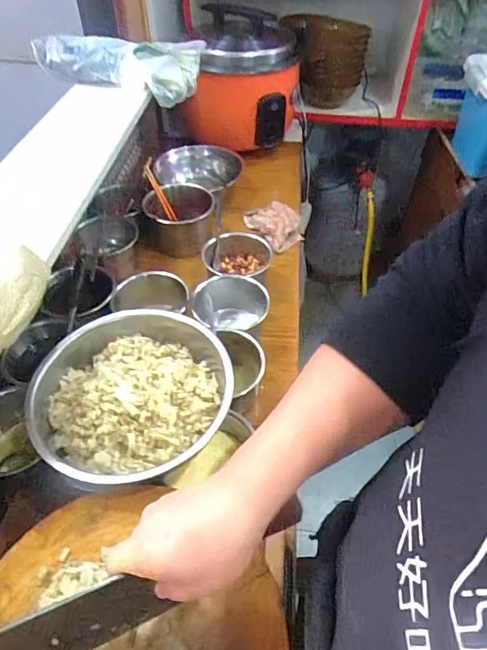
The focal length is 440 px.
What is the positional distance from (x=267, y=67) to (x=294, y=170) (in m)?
0.278

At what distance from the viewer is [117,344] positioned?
1.993 feet

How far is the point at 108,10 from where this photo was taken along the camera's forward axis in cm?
108.0

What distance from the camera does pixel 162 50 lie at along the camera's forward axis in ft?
2.979

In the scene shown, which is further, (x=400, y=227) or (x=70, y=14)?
(x=400, y=227)

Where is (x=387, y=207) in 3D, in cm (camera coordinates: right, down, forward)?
(54.9, -44.9, 168.6)

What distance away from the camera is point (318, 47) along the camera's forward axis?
120.5cm

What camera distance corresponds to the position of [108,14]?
1091 millimetres

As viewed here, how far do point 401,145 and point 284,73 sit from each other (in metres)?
0.652

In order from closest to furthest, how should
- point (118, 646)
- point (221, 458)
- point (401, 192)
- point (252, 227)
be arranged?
point (118, 646) → point (221, 458) → point (252, 227) → point (401, 192)

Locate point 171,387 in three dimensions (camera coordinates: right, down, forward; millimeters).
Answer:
(-93, 80, 570)

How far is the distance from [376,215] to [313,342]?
0.555m

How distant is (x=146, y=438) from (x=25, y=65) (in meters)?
1.084

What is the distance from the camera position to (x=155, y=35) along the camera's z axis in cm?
109.4

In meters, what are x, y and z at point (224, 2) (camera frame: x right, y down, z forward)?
(-0.045, -0.751, 1.029)

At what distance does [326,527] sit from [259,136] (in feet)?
3.865

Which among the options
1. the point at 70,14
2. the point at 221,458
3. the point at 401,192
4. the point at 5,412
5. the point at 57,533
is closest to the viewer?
the point at 57,533

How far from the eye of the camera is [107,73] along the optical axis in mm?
919

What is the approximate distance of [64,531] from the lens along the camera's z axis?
0.460 metres

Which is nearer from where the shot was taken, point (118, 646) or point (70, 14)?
point (118, 646)

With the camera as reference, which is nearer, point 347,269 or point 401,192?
point 401,192

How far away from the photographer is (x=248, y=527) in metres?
0.330

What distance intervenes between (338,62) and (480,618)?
1.407 metres
